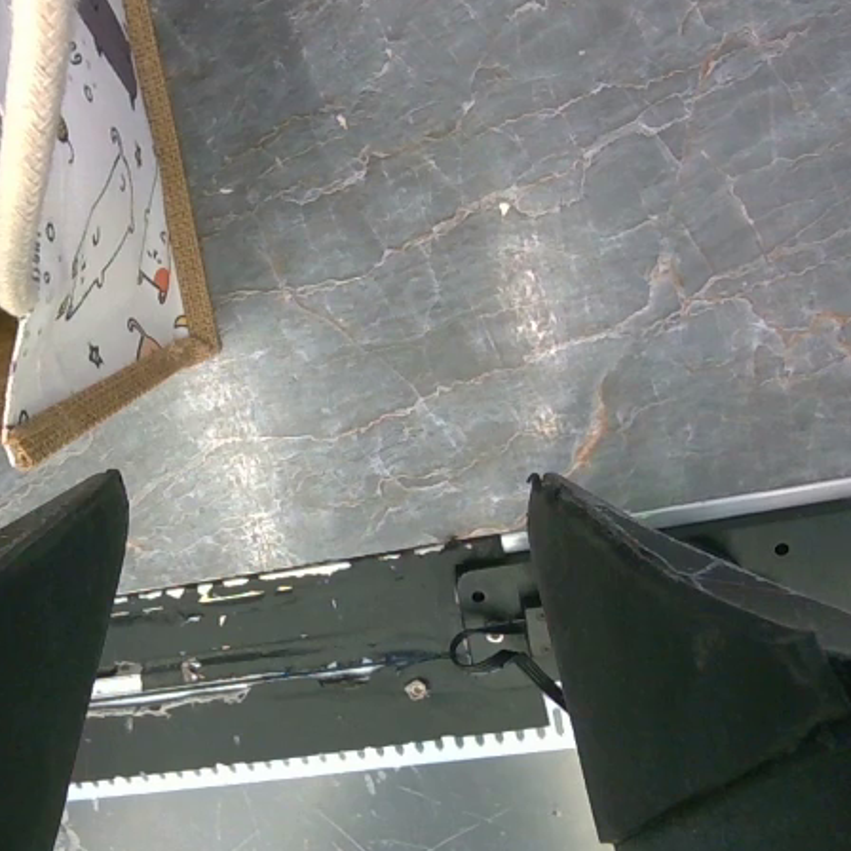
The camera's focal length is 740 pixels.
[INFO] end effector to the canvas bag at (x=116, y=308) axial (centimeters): 12.3
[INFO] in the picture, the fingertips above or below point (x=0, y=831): above
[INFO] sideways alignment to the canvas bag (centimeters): left: 7.8
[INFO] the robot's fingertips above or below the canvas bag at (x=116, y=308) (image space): below
